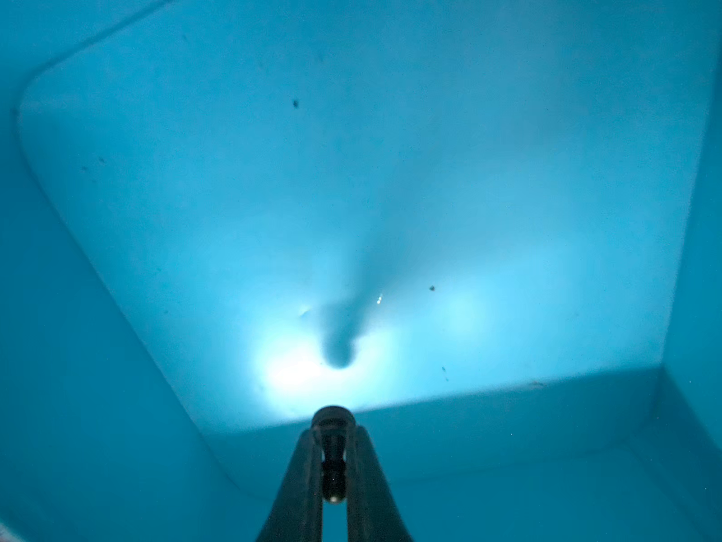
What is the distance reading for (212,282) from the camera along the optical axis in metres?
0.102

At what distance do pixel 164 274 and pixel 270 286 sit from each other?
0.124 ft

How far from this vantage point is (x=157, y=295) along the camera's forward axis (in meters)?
0.103

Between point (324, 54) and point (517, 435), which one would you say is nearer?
point (324, 54)

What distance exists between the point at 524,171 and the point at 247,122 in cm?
7.8

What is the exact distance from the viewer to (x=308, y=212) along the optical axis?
9.2cm

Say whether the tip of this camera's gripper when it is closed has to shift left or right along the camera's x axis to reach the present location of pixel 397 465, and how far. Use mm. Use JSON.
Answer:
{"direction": "right", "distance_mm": 26}

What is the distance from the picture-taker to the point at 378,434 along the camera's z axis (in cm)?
13.4

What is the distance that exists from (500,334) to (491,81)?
75 mm

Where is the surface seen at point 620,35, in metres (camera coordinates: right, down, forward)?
(0.059, -0.051, 0.076)

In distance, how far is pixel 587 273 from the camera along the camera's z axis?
0.103 m

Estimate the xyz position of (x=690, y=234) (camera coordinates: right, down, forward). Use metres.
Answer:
(0.093, -0.010, 0.096)

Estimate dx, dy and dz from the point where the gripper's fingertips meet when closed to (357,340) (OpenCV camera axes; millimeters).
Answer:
(9, -26, 19)

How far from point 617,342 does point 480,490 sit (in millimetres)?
79

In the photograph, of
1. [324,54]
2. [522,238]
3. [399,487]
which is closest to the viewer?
[324,54]

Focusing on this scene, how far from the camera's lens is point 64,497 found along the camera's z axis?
2.95 inches

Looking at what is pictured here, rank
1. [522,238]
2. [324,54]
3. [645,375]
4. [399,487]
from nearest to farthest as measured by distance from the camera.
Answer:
[324,54]
[522,238]
[645,375]
[399,487]

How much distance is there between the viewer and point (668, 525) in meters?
0.114

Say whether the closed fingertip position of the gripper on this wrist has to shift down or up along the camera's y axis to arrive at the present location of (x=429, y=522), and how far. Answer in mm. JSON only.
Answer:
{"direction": "down", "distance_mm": 48}

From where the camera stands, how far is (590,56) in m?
0.077

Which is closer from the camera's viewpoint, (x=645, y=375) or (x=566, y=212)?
(x=566, y=212)

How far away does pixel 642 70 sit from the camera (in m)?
0.079

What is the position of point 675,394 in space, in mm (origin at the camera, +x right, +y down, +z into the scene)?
(108, 40, 117)

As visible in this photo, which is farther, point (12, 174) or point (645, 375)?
point (645, 375)

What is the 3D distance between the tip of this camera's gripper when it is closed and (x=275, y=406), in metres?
0.042

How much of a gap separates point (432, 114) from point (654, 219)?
0.232 ft

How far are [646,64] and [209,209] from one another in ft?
0.389
